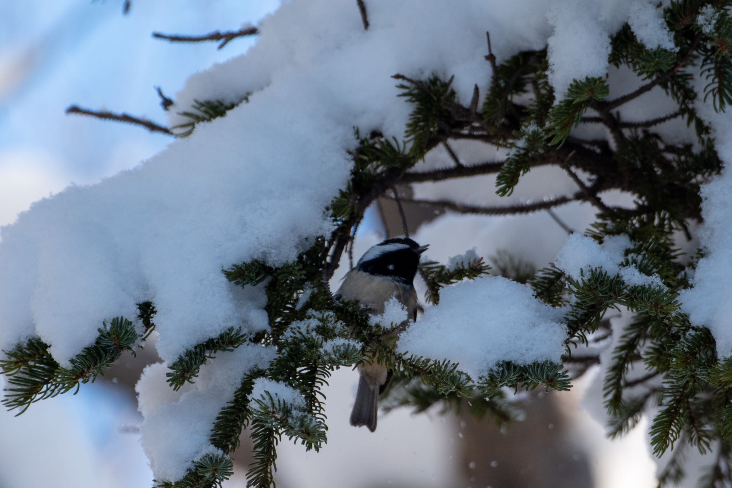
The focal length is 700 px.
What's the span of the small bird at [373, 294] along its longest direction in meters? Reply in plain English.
Taking its longest dimension, the small bird at [373, 294] measures about 0.104 m.
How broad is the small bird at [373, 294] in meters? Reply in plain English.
The real-world width of the small bird at [373, 294] is close to 0.046 m.
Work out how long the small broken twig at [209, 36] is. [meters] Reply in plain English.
From one end to the other, the small broken twig at [209, 36] is roughly 0.056 m.
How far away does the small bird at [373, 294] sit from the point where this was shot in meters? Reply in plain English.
The distance from the camera to the small bird at [373, 294] is 0.370 m.
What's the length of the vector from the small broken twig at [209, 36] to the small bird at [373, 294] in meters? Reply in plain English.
The vector from the small broken twig at [209, 36] to the small bird at [373, 294] has a length of 0.160 m.
